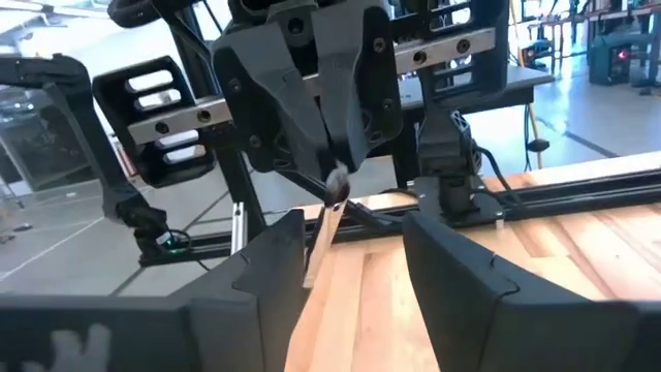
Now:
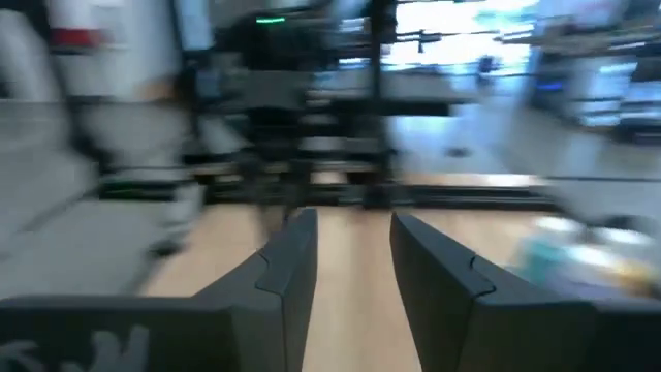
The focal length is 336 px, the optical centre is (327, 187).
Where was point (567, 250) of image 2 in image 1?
out of view
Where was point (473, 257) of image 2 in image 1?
on the gripper
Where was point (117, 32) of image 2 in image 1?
hidden
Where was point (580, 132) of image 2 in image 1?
out of view
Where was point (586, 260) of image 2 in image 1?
out of view
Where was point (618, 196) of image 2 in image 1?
out of view
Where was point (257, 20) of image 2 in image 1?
moved
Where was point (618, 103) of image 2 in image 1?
out of view
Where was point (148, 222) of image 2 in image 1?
hidden
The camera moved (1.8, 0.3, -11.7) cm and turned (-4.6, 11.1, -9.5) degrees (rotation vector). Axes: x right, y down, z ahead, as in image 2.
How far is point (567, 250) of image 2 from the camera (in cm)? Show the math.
Same point in image 1: out of view, so can't triangulate
Estimated depth ≈ 30.7 cm
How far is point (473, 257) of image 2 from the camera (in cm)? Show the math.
Same point in image 1: it moves with the camera, so can't triangulate
Estimated depth ≈ 7.4 cm
